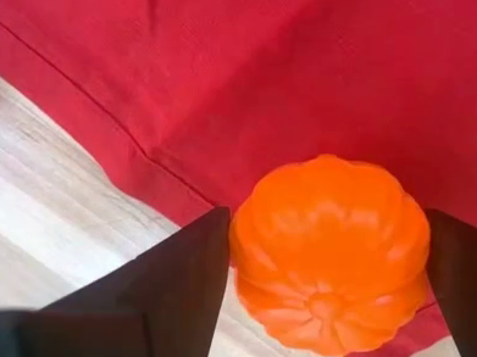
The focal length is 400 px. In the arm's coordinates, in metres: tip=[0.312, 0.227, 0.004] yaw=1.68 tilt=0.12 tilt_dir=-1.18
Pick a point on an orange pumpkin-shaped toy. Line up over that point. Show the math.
Orange pumpkin-shaped toy: pixel (329, 249)
Spot straight below the gripper: (335, 223)
Gap right in the picture ≈ 0.000 m
Gap up in the picture ≈ 0.006 m (measured in the arm's xy plane; from this camera angle, the point appears below the landing spot)
Picture right, in the arm's axes = (cos(yaw), sin(yaw)) = (cos(1.68), sin(1.68)) = (-0.109, 0.994)
Picture up, in the arm's axes = (-sin(yaw), cos(yaw)) = (-0.994, -0.109)
Move = gap right × picture right + gap up × picture up = 0.000 × (-0.109, 0.994) + 0.006 × (-0.994, -0.109) = (-0.006, -0.001) m
Goal = tip + move = (0.312, 0.227) + (-0.006, -0.001) = (0.306, 0.226) m
Distance to move = √((-0.006)² + (-0.001)²) = 0.006 m
Lined up already (within 0.02 m)? 0.006 < 0.02, so yes
